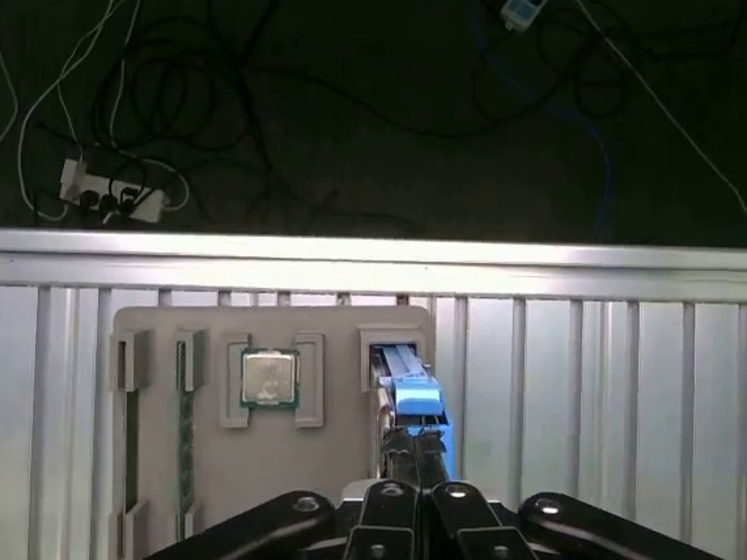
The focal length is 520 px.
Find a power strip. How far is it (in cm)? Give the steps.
Location: (77, 181)
Edges: (62, 177), (163, 211)
Span in pixels = sqrt((163 - 62)^2 + (211 - 177)^2) = 107 px
Actual span ≈ 23.6 cm
Distance = focal length * actual span / span in pixels = 520 * 23.6 / 107 = 114.7 cm
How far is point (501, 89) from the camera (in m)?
1.196
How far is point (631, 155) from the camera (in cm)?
120.6
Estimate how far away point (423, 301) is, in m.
0.350
